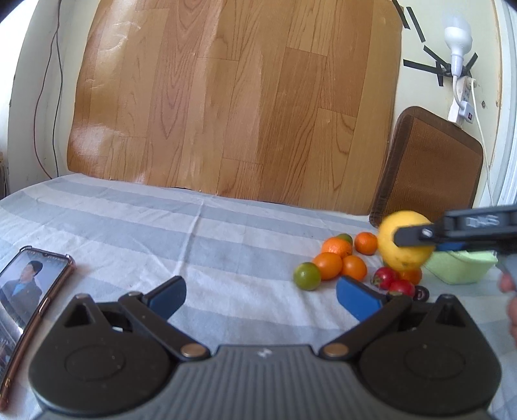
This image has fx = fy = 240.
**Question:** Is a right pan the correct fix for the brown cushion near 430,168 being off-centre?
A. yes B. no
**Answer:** A

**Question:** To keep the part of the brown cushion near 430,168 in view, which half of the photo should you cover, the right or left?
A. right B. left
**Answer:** B

